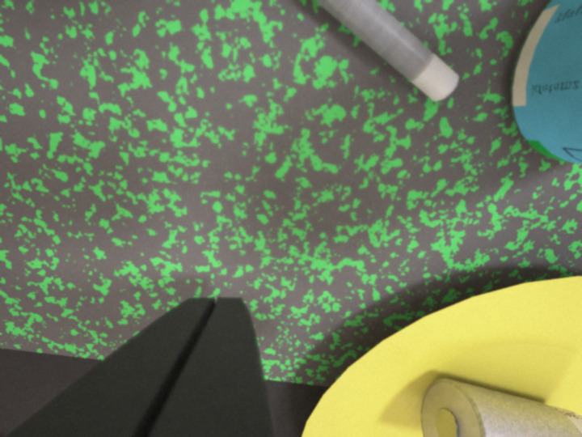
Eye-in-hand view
I need to know which of pixel (272, 195) and pixel (479, 3) is closer to the gripper fingertips.
Answer:
Pixel (272, 195)
I'm aiming for pixel (52, 366): left or right from here?
Answer:
Left
